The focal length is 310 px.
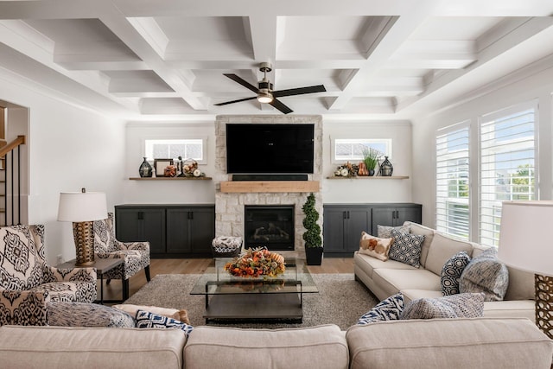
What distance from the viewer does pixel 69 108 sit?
173 inches

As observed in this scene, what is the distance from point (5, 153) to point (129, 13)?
258 cm

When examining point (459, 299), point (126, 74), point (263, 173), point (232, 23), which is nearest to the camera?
point (459, 299)

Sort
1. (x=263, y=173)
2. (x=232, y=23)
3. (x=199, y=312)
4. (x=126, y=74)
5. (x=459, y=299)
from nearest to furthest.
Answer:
(x=459, y=299)
(x=232, y=23)
(x=199, y=312)
(x=126, y=74)
(x=263, y=173)

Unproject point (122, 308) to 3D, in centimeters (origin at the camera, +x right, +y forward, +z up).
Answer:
(-86, 174, -70)

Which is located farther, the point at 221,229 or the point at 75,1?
the point at 221,229

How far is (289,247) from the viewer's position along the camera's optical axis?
559 cm

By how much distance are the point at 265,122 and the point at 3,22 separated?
140 inches

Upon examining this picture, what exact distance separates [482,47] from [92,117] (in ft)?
17.4

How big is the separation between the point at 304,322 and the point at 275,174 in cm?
296

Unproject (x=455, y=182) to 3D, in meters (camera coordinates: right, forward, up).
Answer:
(2.67, 4.61, 0.03)

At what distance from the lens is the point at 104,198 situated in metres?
3.34

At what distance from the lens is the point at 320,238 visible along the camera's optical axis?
17.0 ft

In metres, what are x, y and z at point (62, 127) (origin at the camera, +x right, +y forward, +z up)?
(-2.93, 4.25, 0.78)

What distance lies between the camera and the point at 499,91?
3646mm

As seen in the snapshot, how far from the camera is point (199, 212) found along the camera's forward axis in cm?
562

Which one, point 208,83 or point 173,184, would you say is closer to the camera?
point 208,83

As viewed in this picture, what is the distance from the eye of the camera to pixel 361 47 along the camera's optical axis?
119 inches

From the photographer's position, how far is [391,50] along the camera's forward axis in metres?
2.85

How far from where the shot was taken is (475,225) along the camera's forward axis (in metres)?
4.12

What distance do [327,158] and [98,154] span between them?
4.04 metres

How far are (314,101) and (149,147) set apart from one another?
3.35 m

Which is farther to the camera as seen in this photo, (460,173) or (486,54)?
(460,173)
